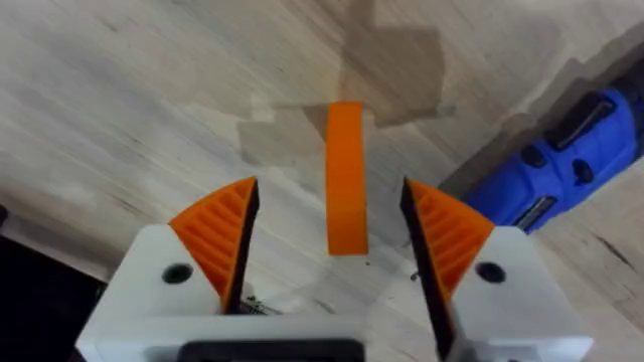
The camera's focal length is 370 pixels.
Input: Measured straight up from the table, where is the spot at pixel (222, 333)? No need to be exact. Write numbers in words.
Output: seventeen centimetres
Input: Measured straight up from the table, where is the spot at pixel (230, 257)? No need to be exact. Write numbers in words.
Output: fourteen centimetres
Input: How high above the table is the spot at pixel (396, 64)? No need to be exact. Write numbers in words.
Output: zero centimetres
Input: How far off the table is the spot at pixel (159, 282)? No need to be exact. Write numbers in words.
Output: sixteen centimetres
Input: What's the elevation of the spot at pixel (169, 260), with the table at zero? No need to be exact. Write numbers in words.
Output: fifteen centimetres
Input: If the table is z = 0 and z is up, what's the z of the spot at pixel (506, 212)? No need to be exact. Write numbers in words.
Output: four centimetres
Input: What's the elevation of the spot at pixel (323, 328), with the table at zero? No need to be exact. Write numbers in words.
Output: seventeen centimetres
